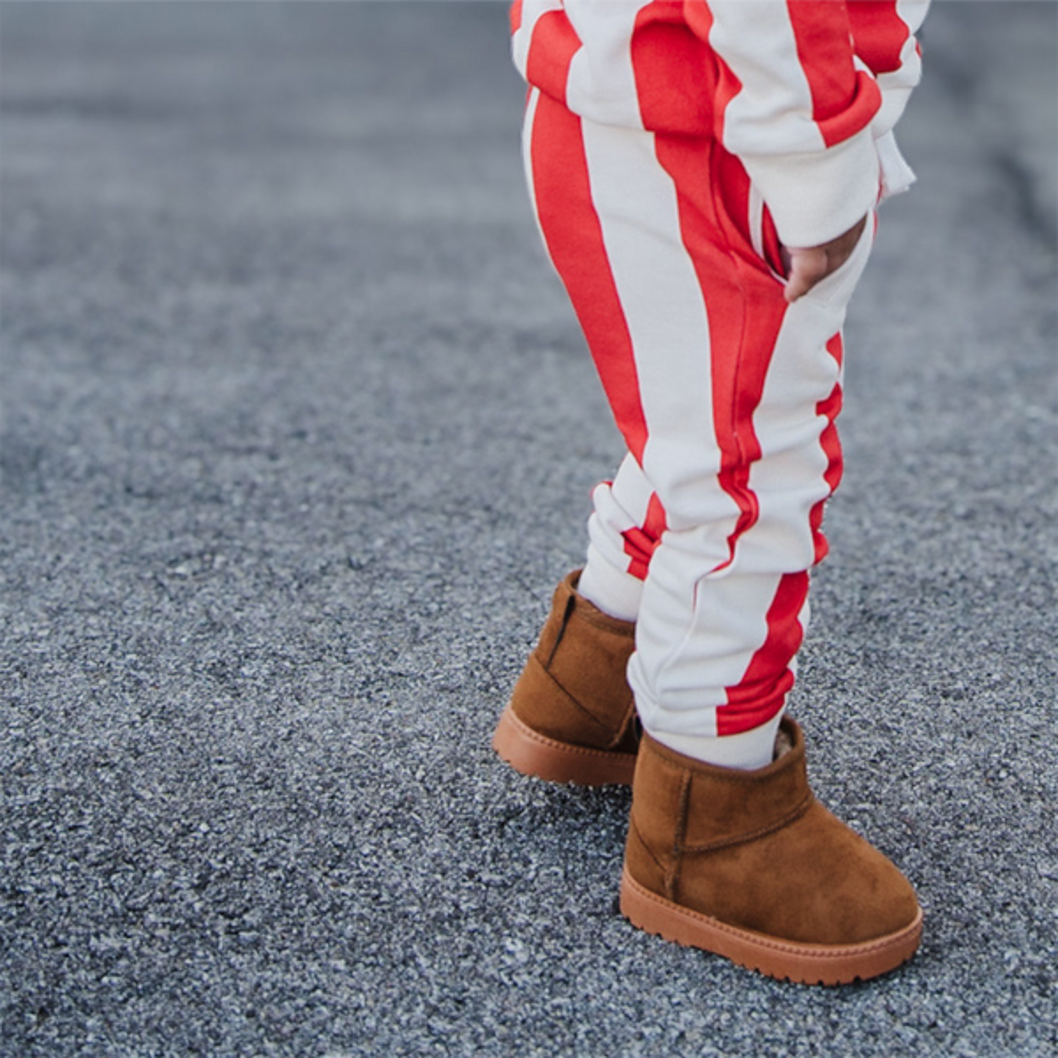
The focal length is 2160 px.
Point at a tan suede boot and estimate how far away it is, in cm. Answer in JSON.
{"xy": [762, 870], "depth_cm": 117.1}
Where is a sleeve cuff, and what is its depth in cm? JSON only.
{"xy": [819, 189], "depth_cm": 103.7}
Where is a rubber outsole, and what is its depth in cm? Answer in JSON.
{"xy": [769, 947], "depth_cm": 117.3}
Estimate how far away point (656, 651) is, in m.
1.15
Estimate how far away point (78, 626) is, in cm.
154.1
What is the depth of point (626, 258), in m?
1.10
